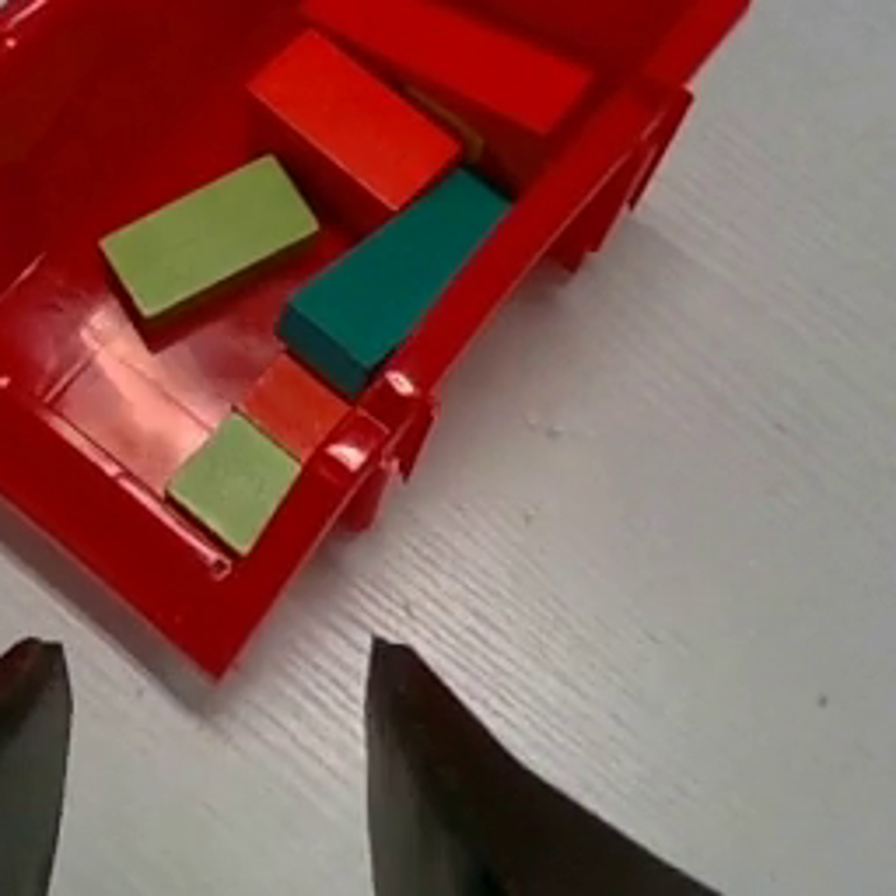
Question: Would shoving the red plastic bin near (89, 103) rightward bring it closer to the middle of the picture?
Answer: yes

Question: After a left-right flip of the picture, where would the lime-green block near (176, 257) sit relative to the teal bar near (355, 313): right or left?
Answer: right

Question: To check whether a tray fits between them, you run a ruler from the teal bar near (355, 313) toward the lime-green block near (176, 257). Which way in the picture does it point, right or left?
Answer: left

